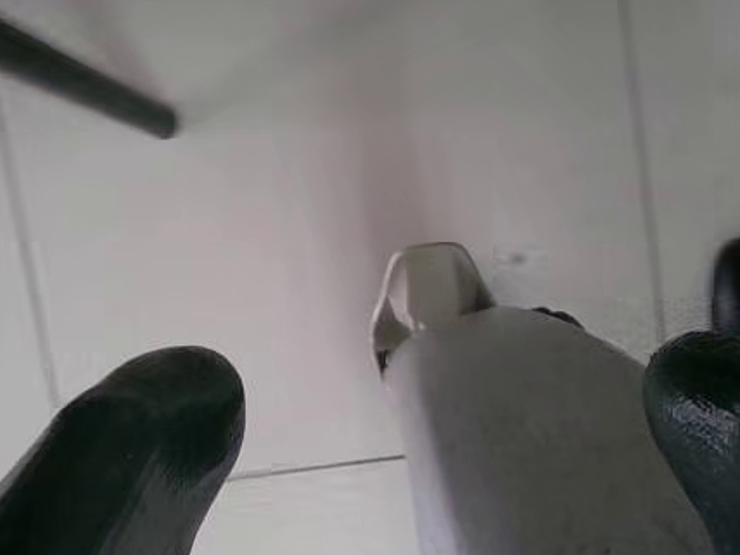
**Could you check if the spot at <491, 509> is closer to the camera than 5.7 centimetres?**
No

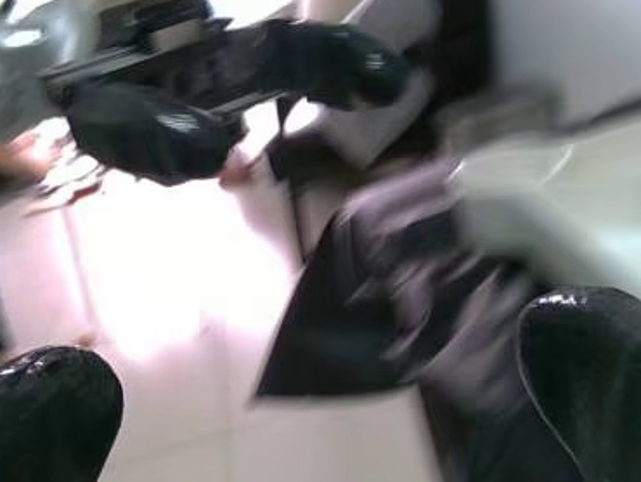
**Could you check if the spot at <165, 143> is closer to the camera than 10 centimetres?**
No

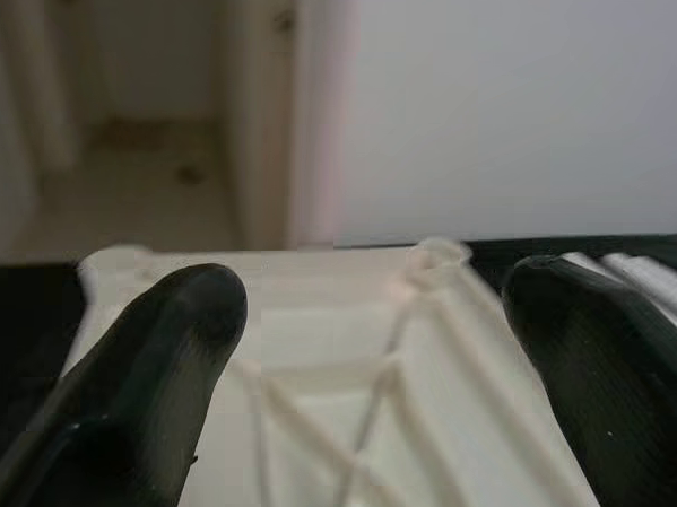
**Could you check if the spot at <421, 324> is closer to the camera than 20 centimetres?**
No

